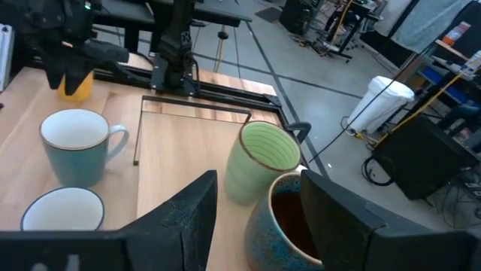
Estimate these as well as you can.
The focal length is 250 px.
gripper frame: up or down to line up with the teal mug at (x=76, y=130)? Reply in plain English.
In the gripper frame, the vertical direction toward the teal mug at (x=76, y=130) is down.
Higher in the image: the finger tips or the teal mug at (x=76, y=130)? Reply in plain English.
The teal mug at (x=76, y=130) is higher in the image.
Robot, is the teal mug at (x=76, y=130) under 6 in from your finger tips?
No.
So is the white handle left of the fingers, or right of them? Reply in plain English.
For alignment with the white handle, the direction of travel is left.
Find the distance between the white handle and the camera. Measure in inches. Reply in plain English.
The z-distance from the camera to the white handle is 17.2 in.
